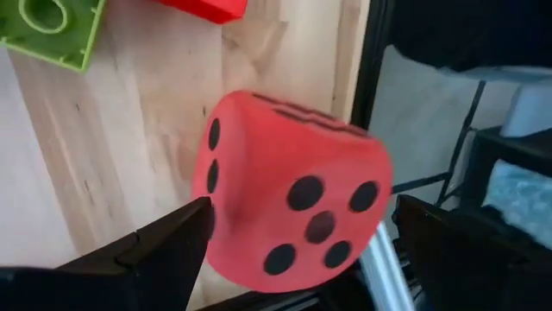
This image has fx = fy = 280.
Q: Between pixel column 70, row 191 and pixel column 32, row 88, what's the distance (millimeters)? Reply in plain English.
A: The distance is about 54 mm.
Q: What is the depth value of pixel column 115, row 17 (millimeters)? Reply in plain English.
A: It's roughly 124 mm from the lens.
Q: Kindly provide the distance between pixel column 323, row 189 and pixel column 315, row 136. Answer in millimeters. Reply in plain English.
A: That's roughly 21 mm.
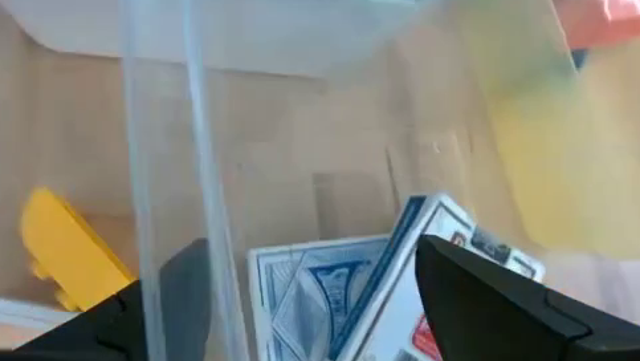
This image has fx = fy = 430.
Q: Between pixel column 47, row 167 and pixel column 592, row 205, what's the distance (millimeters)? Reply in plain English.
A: The distance is about 302 mm.
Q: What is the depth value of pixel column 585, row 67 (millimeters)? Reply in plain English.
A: It's roughly 297 mm from the lens.
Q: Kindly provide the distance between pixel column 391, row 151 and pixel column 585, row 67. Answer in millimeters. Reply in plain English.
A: That's roughly 156 mm.
